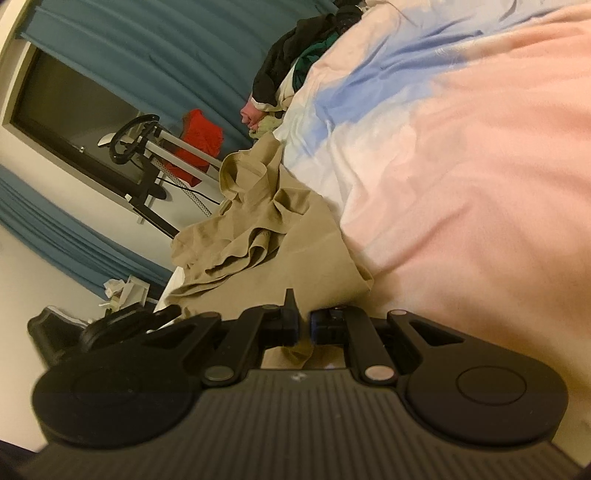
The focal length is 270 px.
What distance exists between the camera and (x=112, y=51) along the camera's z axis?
95.4 cm

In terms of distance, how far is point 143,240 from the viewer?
164.5 cm

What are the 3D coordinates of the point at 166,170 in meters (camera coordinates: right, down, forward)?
(-0.551, -0.250, 1.013)

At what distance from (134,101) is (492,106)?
1504mm

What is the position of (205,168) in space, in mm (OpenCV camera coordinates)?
(-417, -274, 1137)

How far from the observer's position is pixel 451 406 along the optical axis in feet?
0.136

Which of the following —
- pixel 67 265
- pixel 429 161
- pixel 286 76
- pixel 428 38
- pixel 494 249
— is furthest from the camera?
pixel 67 265

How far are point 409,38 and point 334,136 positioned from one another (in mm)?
169

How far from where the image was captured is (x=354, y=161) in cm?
23.4

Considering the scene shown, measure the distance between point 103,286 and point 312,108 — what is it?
1.940 metres

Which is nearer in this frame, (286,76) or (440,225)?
(440,225)

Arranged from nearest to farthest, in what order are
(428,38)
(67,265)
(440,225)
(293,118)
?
(440,225)
(428,38)
(293,118)
(67,265)

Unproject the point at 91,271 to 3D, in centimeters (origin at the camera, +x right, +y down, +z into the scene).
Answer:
(-148.6, 28.7, 151.3)

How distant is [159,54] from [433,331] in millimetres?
1576

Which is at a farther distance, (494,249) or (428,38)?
(428,38)

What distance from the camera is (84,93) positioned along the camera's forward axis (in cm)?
116.7

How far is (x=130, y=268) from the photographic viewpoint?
5.245 feet

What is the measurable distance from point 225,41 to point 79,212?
1.444m

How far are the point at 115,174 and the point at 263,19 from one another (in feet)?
4.335

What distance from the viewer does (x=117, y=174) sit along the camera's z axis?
4.895ft

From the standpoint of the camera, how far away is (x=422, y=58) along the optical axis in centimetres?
22.2

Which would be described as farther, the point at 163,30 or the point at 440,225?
the point at 163,30

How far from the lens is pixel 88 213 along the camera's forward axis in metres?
1.449
